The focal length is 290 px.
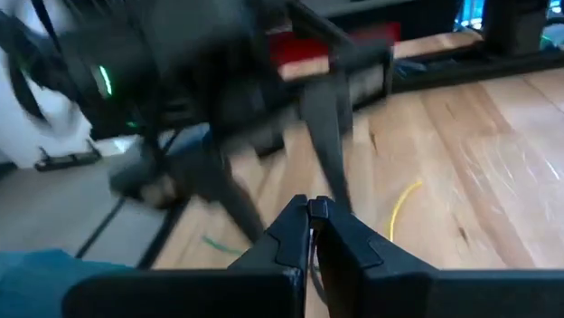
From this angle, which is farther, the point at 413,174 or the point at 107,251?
the point at 107,251

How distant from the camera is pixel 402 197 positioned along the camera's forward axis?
237 mm

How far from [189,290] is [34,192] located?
9.724ft

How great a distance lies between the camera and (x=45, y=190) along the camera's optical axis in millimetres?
2264

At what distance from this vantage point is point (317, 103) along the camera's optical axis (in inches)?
6.37

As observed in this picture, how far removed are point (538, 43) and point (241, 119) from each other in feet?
1.150

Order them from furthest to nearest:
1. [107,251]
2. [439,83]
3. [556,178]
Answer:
[107,251], [439,83], [556,178]

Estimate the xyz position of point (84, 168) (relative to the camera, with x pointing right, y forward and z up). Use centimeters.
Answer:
(-161.9, 239.8, -8.2)

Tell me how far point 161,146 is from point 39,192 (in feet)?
9.113

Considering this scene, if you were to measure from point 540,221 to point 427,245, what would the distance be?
73 mm

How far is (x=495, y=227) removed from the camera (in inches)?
7.63

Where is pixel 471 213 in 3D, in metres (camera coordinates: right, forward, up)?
(0.136, 0.207, -0.039)

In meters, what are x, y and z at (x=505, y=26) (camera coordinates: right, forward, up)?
(0.245, 0.313, 0.144)

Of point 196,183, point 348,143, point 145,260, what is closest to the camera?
point 196,183

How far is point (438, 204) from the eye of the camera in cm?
22.1

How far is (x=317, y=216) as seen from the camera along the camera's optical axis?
0.088 meters

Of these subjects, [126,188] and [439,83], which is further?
[439,83]

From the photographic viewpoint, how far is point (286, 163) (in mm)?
317

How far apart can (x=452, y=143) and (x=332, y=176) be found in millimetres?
178

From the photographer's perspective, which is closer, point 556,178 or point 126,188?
point 126,188

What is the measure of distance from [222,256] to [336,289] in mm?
181

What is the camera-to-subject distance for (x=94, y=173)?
2.290 metres

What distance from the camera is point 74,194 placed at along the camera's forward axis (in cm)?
209.7
